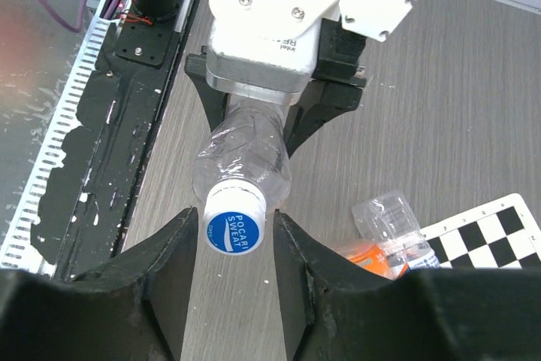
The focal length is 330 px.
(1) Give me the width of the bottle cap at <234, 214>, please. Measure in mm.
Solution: My estimate is 29 mm.
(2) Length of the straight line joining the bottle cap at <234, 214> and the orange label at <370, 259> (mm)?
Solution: Looks like 287 mm.
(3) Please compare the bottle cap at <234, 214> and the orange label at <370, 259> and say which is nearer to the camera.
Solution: Should be the bottle cap.
